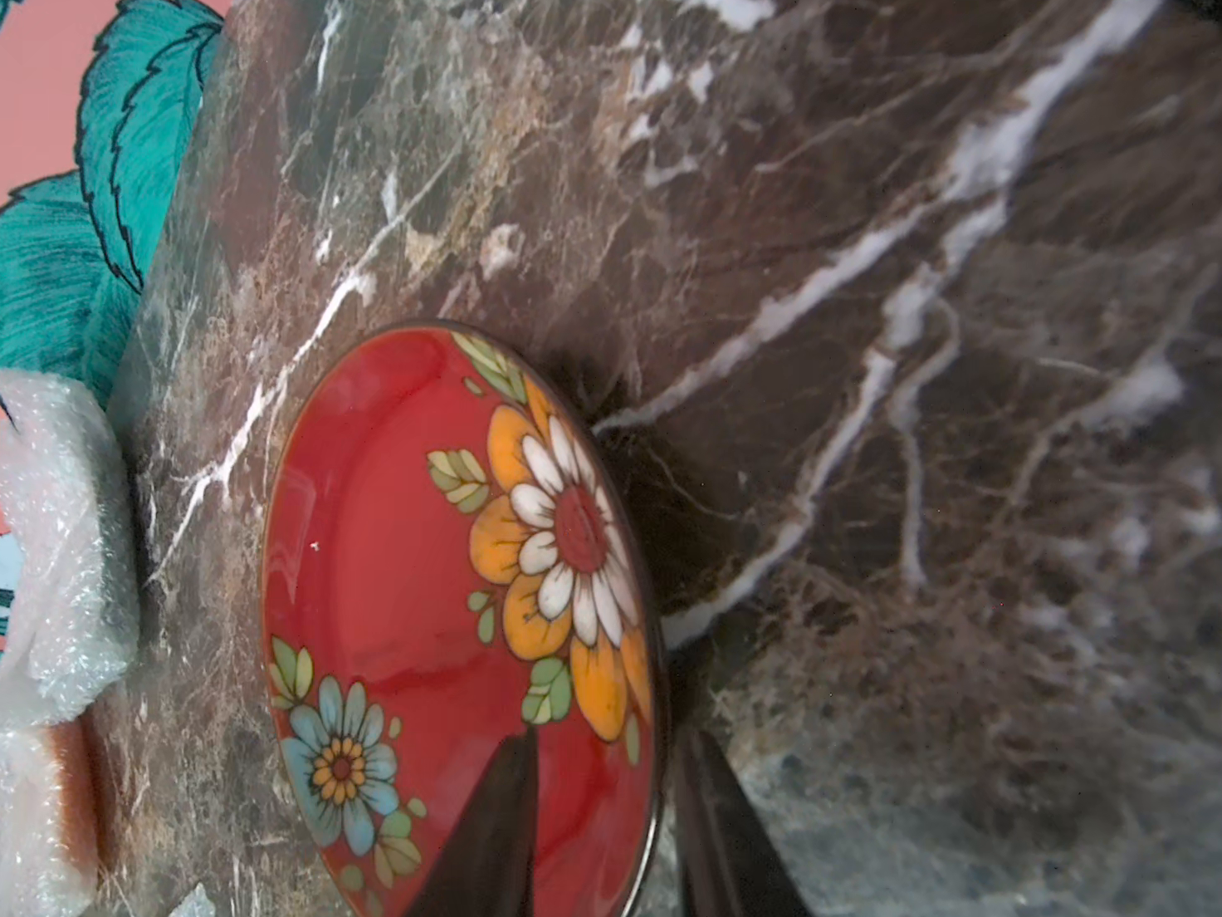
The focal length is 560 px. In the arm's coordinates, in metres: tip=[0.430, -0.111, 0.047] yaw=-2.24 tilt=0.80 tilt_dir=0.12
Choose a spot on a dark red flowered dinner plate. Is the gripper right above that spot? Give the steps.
Dark red flowered dinner plate: pixel (460, 621)
Spot straight below the gripper: (643, 738)
Gap right in the picture ≈ -0.065 m
Gap up in the picture ≈ 0.008 m
Picture right, in the arm's axes = (cos(yaw), sin(yaw)) = (cos(-2.24), sin(-2.24)) = (-0.620, -0.784)
Picture up, in the arm's axes = (-sin(yaw), cos(yaw)) = (0.784, -0.620)
Move = gap right · picture right + gap up · picture up = -0.065 · (-0.620, -0.784) + 0.008 · (0.784, -0.620) = (0.047, 0.046) m
Target = tip + move = (0.430, -0.111) + (0.047, 0.046) = (0.477, -0.065) m
Distance to move = √(0.047² + 0.046²) = 0.066 m
Lined up (within 0.02 m)? 0.066 ≥ 0.02, so no
